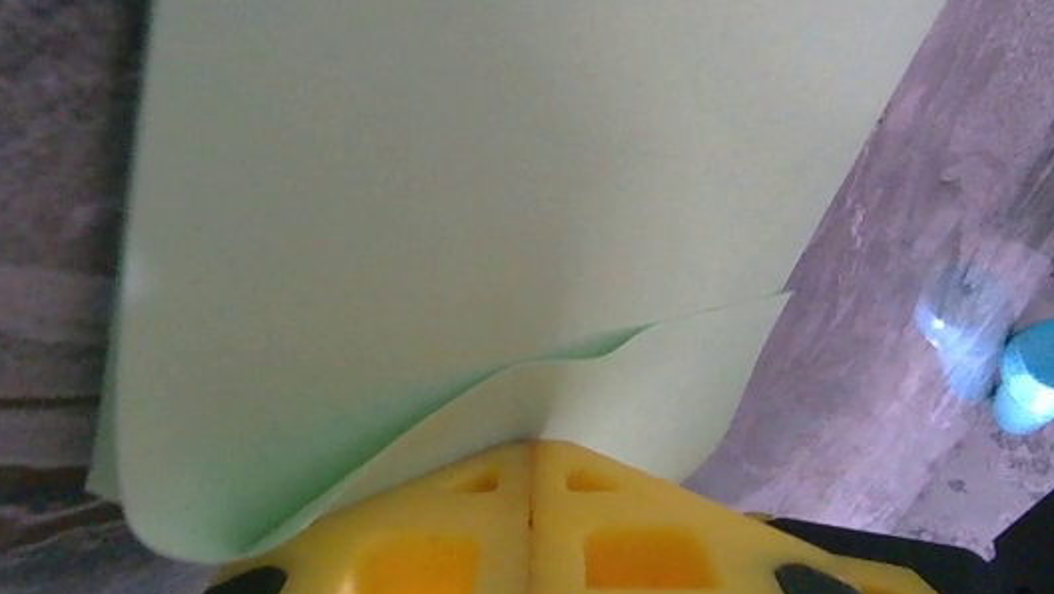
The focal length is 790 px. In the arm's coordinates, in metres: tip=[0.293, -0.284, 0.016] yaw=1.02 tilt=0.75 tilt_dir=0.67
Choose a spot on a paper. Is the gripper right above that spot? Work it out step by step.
Paper: pixel (525, 52)
Spot straight below the gripper: (513, 475)
Offset right in the picture ≈ 0.001 m
Offset up in the picture ≈ 0.058 m
Picture right, in the arm's axes = (cos(yaw), sin(yaw)) = (cos(1.02), sin(1.02)) = (0.523, 0.852)
Picture up, in the arm's axes = (-sin(yaw), cos(yaw)) = (-0.852, 0.523)
Move = offset right × picture right + offset up × picture up = 0.001 × (0.523, 0.852) + 0.058 × (-0.852, 0.523) = (-0.049, 0.031) m
Goal = tip + move = (0.293, -0.284) + (-0.049, 0.031) = (0.244, -0.253) m
Distance to move = √((-0.049)² + 0.031²) = 0.058 m
Lined up (within 0.02 m)? 0.058 ≥ 0.02, so no
